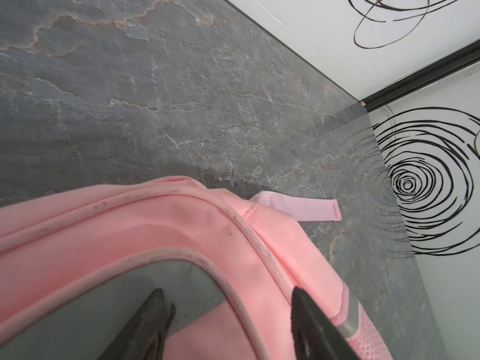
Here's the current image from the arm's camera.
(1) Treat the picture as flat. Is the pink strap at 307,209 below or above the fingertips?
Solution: Above.
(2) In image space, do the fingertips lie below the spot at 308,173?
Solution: Yes.
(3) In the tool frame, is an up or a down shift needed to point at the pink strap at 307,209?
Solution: Down.
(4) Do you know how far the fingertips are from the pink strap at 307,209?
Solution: About 20.7 centimeters.
